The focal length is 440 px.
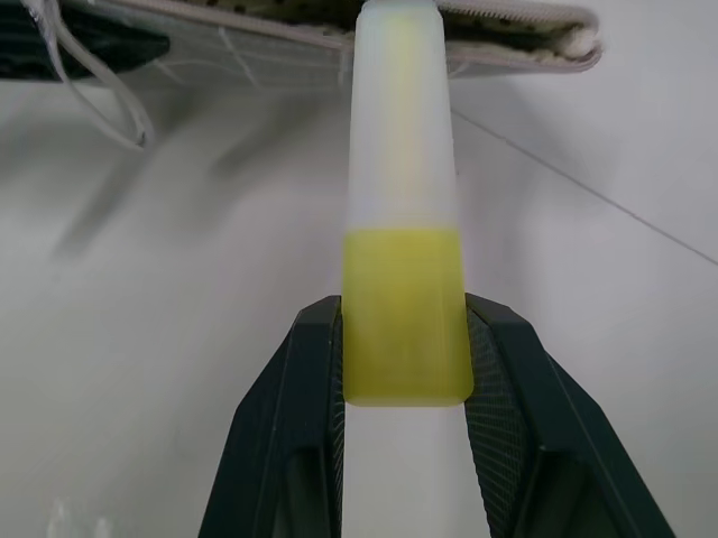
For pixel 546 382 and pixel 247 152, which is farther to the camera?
pixel 247 152

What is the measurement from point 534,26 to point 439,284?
0.284 feet

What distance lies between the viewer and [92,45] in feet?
0.502

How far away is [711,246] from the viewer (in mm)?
228

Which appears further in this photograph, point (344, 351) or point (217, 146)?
point (217, 146)

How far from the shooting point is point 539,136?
0.255m

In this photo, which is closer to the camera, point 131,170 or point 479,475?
point 479,475

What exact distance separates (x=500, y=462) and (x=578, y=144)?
238 mm

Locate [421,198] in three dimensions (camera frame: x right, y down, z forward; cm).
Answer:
(1.5, -1.5, 9.6)

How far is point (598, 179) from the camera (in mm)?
243

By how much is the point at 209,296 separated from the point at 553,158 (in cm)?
19.8

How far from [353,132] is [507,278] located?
0.132m

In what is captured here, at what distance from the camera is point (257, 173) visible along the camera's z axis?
0.225 m

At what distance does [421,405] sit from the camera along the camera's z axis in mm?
83

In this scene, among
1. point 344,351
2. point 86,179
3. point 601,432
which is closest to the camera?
point 601,432

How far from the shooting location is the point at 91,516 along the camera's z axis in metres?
0.155

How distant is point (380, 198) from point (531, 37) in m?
0.075

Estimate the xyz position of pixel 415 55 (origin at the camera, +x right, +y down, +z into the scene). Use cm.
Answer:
(1.6, -5.3, 10.9)

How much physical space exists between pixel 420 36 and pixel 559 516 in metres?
0.106

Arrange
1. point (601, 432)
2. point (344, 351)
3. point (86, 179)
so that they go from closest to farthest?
point (601, 432), point (344, 351), point (86, 179)

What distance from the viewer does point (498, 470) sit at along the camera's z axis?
69mm

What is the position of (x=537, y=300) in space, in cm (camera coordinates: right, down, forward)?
(8.6, 1.5, 20.5)

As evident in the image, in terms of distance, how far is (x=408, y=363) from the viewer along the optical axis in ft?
0.273
